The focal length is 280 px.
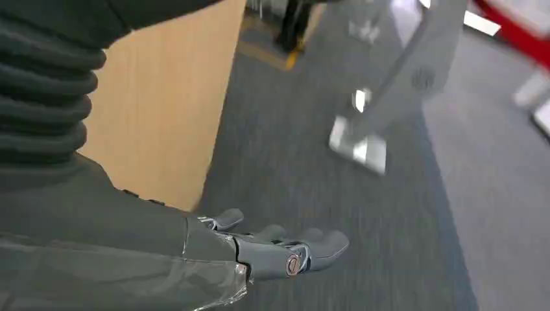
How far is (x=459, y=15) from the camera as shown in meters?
0.98
